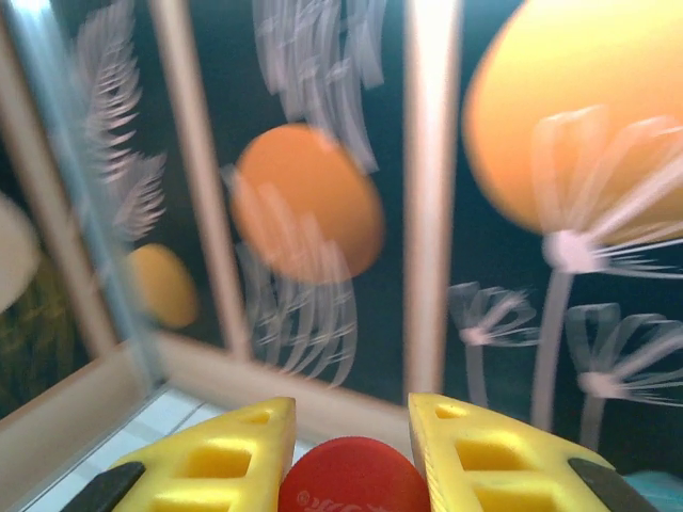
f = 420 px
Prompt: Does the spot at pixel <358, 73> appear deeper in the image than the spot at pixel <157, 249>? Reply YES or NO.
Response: NO

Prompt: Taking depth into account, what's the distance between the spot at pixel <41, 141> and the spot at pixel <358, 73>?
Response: 0.548 m

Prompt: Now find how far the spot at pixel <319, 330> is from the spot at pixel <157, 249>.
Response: 0.344 m

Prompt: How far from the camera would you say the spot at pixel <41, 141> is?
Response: 0.676 m

